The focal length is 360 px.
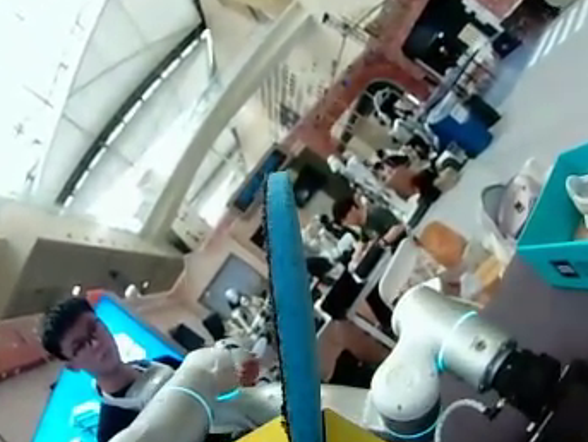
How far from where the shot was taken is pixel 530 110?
3491mm

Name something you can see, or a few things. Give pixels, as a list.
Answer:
- insole (290,304)

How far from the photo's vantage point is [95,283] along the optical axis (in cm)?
602.8

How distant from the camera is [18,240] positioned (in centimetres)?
446.7

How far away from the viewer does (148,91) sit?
6708 millimetres

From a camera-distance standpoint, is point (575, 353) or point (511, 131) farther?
point (511, 131)

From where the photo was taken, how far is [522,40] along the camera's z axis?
5.08 meters

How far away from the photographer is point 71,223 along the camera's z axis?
573.7 cm

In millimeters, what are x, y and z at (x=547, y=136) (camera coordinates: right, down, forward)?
(2307, -892, 2691)

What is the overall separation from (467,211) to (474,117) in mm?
1650

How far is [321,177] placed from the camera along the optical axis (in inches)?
279.62

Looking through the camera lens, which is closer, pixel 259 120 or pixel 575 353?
pixel 575 353

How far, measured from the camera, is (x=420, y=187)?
5066 millimetres

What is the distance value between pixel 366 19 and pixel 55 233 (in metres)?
6.62

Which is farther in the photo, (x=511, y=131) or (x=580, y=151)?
(x=511, y=131)

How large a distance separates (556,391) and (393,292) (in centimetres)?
163.6

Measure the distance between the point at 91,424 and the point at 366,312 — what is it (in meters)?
1.94

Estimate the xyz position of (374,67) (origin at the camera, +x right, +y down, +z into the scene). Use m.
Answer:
(1.496, -3.018, 6.442)
